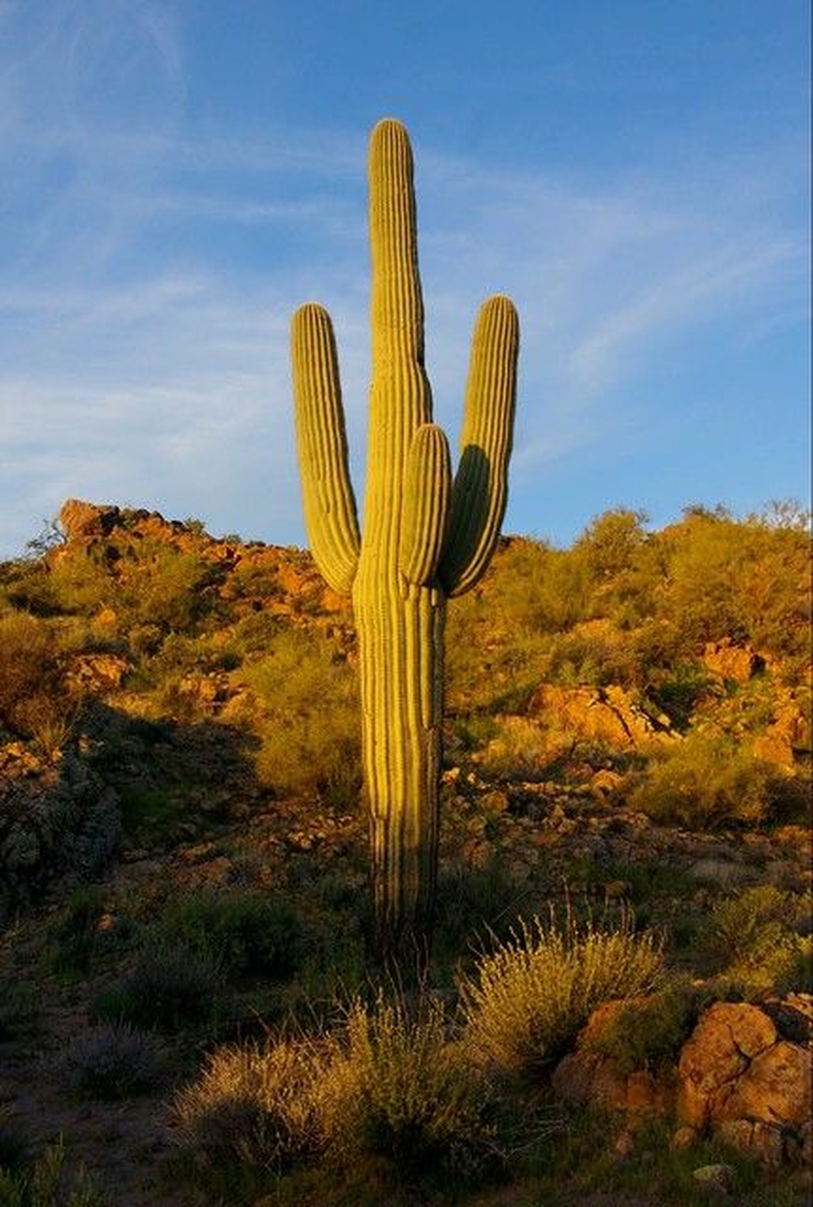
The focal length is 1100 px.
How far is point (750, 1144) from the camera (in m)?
4.457
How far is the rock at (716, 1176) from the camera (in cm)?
421.5
